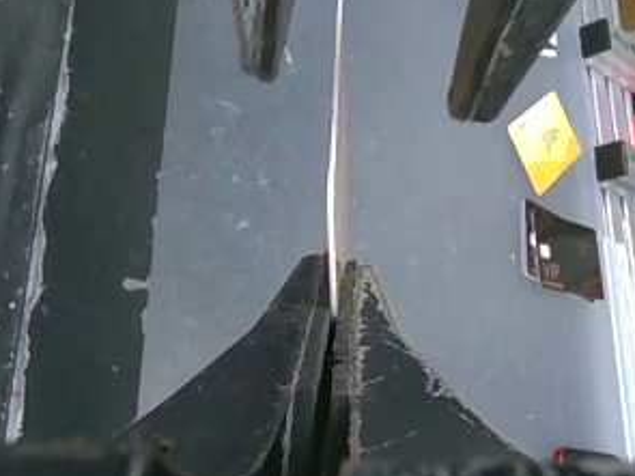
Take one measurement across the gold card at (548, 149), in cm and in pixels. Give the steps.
True size ≈ 5.5 cm
Edge pixels: (530, 109), (561, 176)
Size in pixels = sqrt((561 - 530)^2 + (176 - 109)^2) = 74 px
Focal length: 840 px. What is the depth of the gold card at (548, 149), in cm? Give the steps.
Depth = focal length * true size / size in pixels = 840 * 5.5 / 74 = 62.4 cm
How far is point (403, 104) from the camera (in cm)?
50.4
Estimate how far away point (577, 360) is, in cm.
57.2
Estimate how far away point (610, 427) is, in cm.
57.9
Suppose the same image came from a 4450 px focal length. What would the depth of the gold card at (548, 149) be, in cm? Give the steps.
Depth = focal length * true size / size in pixels = 4450 * 5.5 / 74 = 330.7 cm
